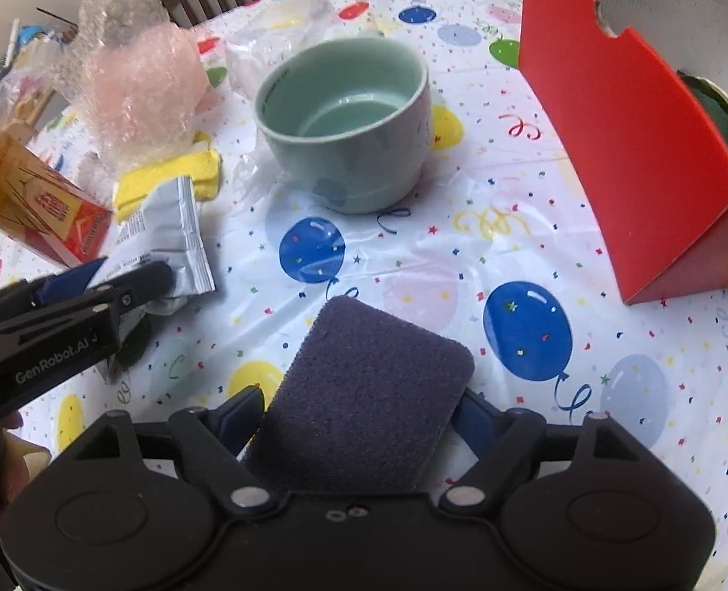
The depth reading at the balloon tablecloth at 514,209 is 8 inches.
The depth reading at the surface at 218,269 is 9 inches.
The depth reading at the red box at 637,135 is 5 inches.
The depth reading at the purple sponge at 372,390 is 5 inches.
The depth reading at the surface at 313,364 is 5 inches.
